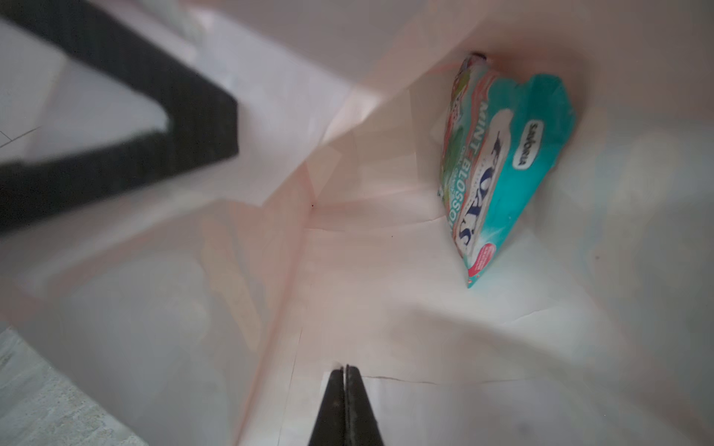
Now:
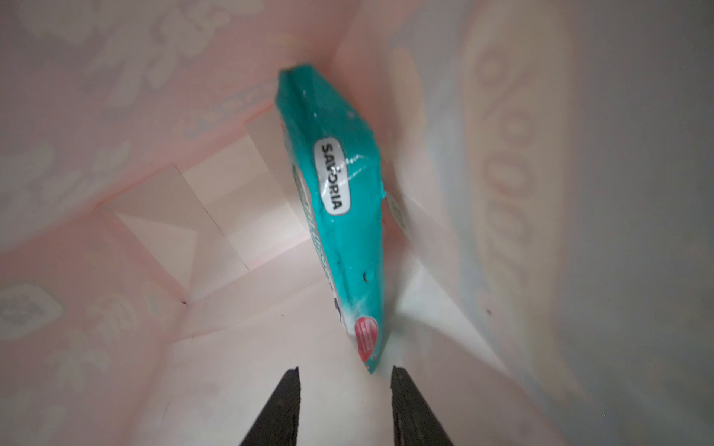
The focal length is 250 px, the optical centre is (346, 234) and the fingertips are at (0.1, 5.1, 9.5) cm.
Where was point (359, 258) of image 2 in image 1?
[514, 202]
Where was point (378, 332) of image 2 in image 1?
[490, 259]
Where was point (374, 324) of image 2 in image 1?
[492, 252]
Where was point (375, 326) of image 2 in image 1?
[492, 254]
